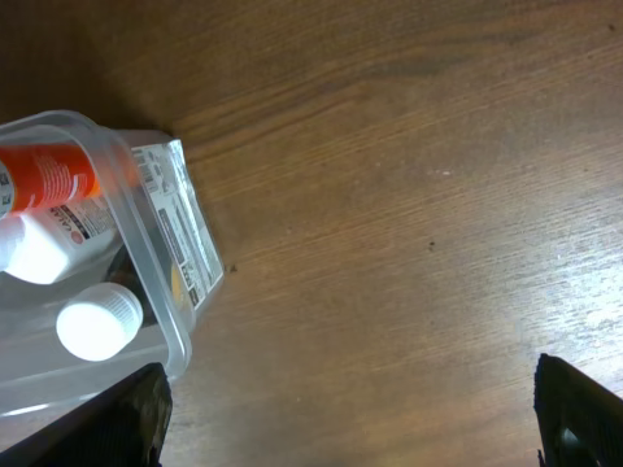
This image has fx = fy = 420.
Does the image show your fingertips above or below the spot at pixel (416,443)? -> above
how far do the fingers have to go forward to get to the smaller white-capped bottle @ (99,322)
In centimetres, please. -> around 7.2 cm
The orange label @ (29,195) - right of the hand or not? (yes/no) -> no
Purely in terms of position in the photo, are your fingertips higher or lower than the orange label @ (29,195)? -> lower
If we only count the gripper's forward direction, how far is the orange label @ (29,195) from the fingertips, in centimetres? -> around 7.5 cm
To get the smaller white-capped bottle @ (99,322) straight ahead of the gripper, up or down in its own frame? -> down
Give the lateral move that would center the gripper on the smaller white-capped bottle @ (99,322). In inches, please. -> left by 3.9 in
